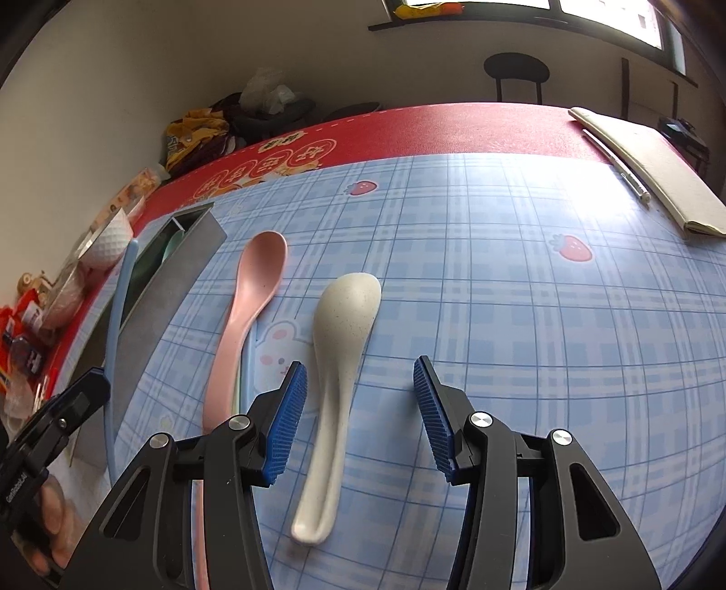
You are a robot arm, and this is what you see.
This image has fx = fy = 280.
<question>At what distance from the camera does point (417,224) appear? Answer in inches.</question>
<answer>about 7.4 in</answer>
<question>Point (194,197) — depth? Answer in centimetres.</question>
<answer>about 41.2 cm</answer>
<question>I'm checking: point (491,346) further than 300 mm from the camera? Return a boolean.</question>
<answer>false</answer>
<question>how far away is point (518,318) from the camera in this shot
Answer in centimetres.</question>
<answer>about 12.6 cm</answer>
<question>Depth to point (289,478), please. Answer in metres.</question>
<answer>about 0.112 m</answer>
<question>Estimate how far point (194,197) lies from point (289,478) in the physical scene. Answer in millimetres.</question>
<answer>about 479 mm</answer>
